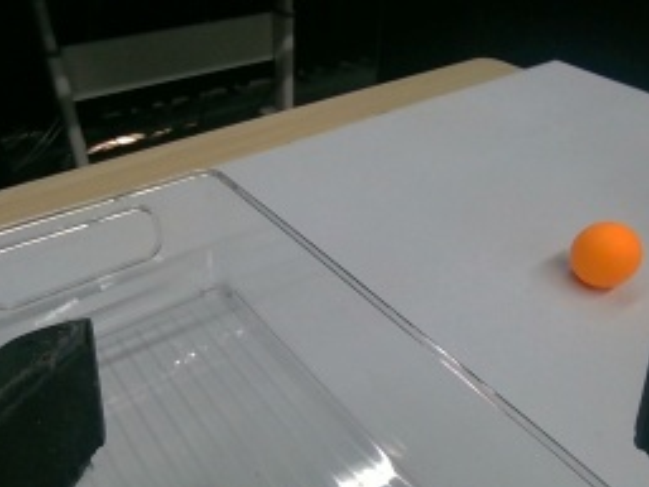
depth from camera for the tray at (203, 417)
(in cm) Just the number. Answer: 25.5
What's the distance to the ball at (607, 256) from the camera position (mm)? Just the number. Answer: 318
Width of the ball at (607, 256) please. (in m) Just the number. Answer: 0.044
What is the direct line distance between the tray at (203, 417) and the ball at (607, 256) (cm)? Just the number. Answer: 24.5
